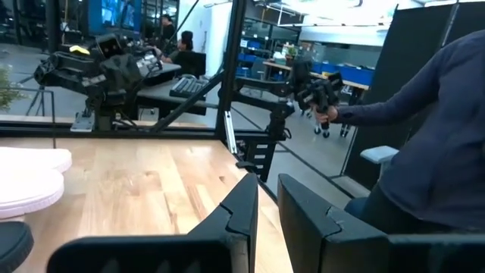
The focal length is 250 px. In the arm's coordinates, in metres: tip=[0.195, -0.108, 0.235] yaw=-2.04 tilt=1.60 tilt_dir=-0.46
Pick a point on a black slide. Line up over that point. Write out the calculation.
Black slide: at (16, 234)
Going straight down, the gripper lands: below the image
Gap right in the image ≈ -0.226 m
Gap up in the image ≈ 0.115 m
Image right, in the arm's axes = (cos(yaw), sin(yaw)) = (cos(-2.04), sin(-2.04)) = (-0.452, -0.892)
Image up, in the arm's axes = (-sin(yaw), cos(yaw)) = (0.892, -0.452)
Move = gap right · image right + gap up · image up = -0.226 · (-0.452, -0.892) + 0.115 · (0.892, -0.452) = (0.205, 0.150) m
Target = tip + move = (0.195, -0.108) + (0.205, 0.150) = (0.400, 0.042) m
Distance to move = √(0.205² + 0.150²) = 0.254 m
Lined up already (within 0.02 m)? 0.254 ≥ 0.02, so no
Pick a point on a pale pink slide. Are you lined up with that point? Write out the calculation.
Pale pink slide: at (31, 186)
Going straight down, the gripper lands: below the image
Gap right in the image ≈ -0.283 m
Gap up in the image ≈ 0.205 m
Image right, in the arm's axes = (cos(yaw), sin(yaw)) = (cos(-2.04), sin(-2.04)) = (-0.452, -0.892)
Image up, in the arm's axes = (-sin(yaw), cos(yaw)) = (0.892, -0.452)
Move = gap right · image right + gap up · image up = -0.283 · (-0.452, -0.892) + 0.205 · (0.892, -0.452) = (0.311, 0.160) m
Target = tip + move = (0.195, -0.108) + (0.311, 0.160) = (0.506, 0.052) m
Distance to move = √(0.311² + 0.160²) = 0.350 m
Lined up (within 0.02 m)? 0.350 ≥ 0.02, so no
